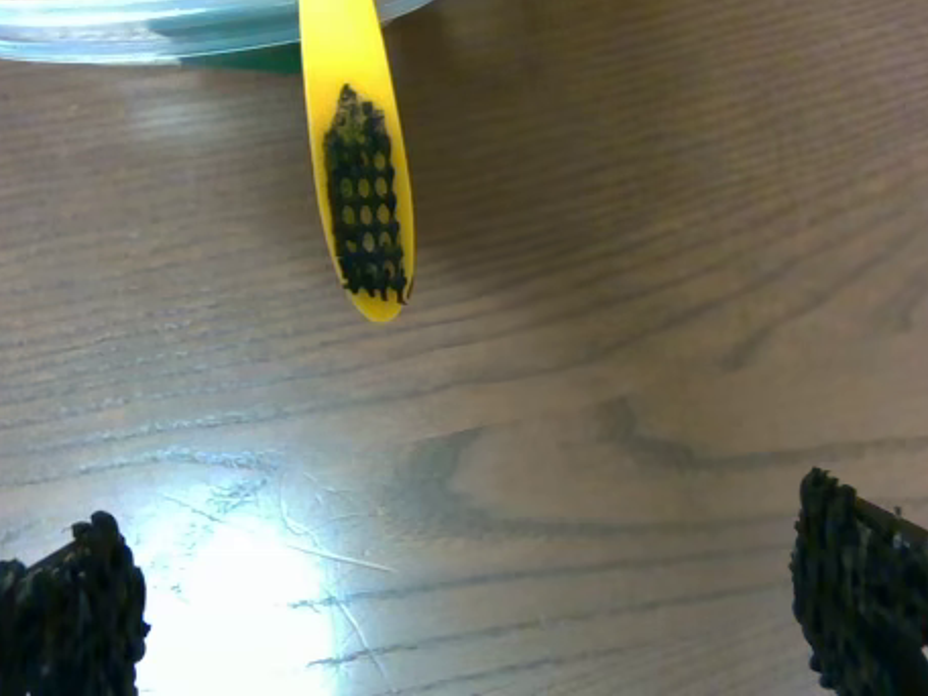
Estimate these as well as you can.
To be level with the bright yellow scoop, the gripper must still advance 0.089 m.
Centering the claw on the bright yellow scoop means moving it 0.021 m left and 0.047 m up.
